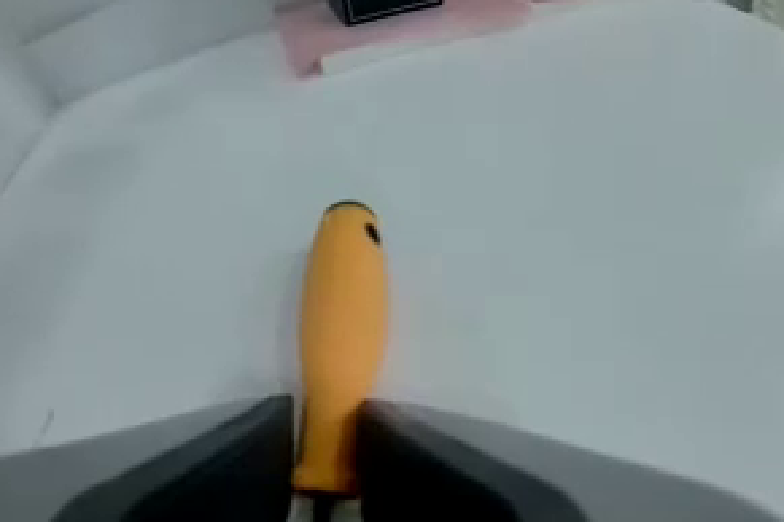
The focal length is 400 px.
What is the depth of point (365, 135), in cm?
22.4
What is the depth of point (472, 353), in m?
0.121
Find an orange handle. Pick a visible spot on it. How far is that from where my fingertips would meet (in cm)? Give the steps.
Where the fingertips would meet: at (310, 401), depth ≈ 10.7 cm
Orange handle: at (346, 265), depth ≈ 13.2 cm
Ahead = object depth − fingertip depth = 13.2 − 10.7 = 2.5 cm
Right of the fingertips ≈ 1.0 cm
Down from the fingertips ≈ -3.5 cm
Distance = √(ahead² + right² + down²) = √(2.5² + 1.0² + (-3.5)²) = 4.4 cm
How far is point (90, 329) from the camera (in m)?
0.161
